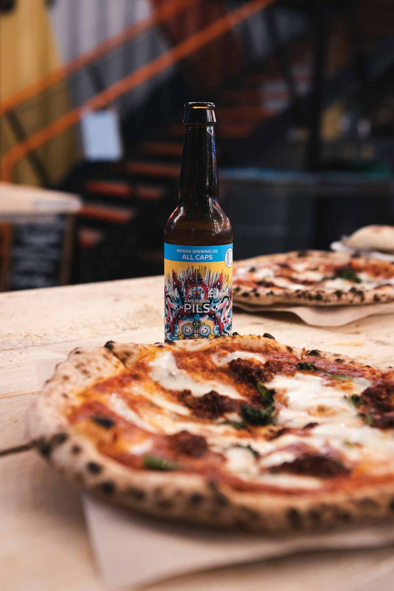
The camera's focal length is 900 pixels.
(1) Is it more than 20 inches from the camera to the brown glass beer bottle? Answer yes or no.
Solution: Yes
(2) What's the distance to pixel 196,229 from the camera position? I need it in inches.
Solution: 32.2
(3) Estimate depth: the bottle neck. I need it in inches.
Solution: 31.9
